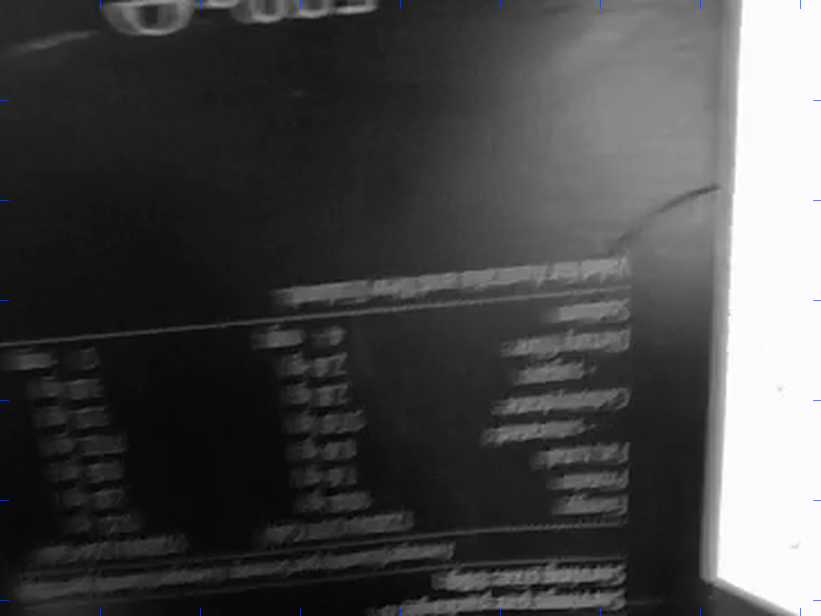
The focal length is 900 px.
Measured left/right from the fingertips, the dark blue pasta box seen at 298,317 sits 0.001 meters to the left.
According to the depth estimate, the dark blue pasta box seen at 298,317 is 0.076 meters from the camera.
